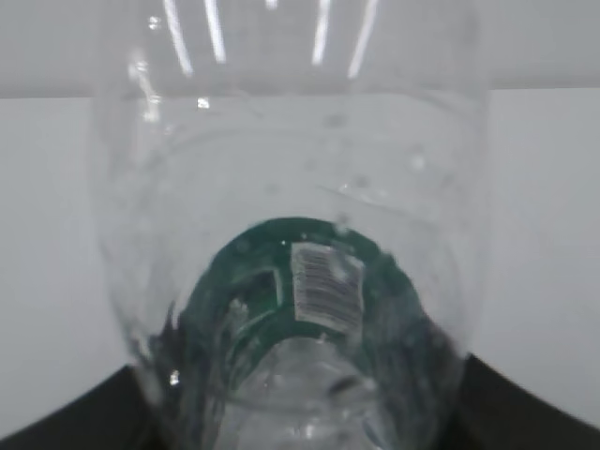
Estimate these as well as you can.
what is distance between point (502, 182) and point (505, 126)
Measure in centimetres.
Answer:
7.1
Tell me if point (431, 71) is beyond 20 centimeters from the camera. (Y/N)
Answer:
Y
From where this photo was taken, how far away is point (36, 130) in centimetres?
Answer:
36.5
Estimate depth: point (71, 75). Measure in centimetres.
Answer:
41.0
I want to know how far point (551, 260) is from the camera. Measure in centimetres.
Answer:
21.9
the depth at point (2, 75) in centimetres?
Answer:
41.5
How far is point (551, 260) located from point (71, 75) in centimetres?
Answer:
40.0
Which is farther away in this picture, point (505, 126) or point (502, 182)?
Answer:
point (505, 126)
